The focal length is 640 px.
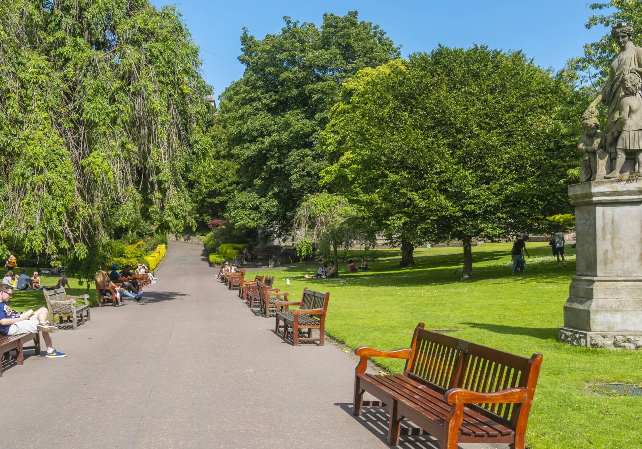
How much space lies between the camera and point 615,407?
6569 mm

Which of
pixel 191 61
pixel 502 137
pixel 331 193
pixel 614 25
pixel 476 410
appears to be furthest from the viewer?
pixel 331 193

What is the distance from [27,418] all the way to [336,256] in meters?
28.5

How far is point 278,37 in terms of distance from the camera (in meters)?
47.4

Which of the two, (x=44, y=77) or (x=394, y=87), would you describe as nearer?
(x=44, y=77)

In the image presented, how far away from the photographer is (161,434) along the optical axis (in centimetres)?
607

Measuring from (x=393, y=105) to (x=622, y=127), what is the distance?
20897mm

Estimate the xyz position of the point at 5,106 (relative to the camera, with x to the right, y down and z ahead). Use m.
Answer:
(-8.74, -3.27, 17.75)

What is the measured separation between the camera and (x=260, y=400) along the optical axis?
24.3ft

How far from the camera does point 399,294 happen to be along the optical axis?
72.0 feet

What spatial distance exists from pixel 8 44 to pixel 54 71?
1.53m

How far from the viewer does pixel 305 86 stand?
45674mm

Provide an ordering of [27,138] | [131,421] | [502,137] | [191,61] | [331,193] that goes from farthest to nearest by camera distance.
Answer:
1. [331,193]
2. [502,137]
3. [191,61]
4. [27,138]
5. [131,421]

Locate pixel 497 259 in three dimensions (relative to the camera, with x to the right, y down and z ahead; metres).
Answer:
(10.48, 2.10, 38.23)

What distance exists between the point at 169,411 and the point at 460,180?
68.4ft

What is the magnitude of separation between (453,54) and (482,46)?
188 cm

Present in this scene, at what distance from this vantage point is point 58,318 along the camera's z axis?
15399 mm

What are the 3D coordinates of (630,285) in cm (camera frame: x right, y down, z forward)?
(461, 90, 958)

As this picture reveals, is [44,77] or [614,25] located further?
[44,77]

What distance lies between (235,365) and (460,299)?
11.1 metres

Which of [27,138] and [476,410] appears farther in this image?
[27,138]

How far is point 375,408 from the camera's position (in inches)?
278

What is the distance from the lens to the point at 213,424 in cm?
640
